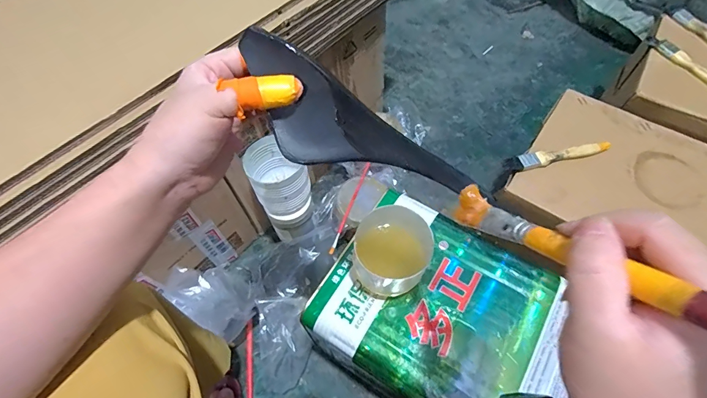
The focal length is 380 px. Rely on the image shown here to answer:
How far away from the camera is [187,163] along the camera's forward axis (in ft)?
0.834

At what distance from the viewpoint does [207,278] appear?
0.611 metres

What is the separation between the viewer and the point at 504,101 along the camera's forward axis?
936mm

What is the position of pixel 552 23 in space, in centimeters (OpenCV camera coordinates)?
(56.1, -49.5, 106.7)

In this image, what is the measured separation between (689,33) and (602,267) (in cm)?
76.7

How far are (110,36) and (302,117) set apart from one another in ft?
2.026

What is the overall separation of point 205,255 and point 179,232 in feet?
0.318

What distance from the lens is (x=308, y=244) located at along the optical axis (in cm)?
70.1

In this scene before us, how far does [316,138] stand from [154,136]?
0.108 meters

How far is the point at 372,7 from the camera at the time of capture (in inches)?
24.25

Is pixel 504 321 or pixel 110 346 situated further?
pixel 504 321

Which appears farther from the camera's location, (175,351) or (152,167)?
(175,351)

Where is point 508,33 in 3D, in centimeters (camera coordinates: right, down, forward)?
(43.6, -46.7, 106.5)

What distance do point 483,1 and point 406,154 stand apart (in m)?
1.074

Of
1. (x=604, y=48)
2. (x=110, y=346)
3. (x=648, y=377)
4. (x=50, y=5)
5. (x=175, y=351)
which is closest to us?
(x=648, y=377)

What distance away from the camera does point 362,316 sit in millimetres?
466

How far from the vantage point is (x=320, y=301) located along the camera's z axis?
0.484 m

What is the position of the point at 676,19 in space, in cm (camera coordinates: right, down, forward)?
(57.3, -31.9, 67.2)

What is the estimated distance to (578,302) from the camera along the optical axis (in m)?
0.165

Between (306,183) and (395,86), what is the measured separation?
0.484 meters

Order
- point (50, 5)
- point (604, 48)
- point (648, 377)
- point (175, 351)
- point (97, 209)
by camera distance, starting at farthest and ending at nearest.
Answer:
point (604, 48), point (50, 5), point (175, 351), point (97, 209), point (648, 377)

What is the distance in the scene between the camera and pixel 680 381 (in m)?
0.148

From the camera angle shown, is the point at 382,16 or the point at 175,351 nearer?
the point at 175,351
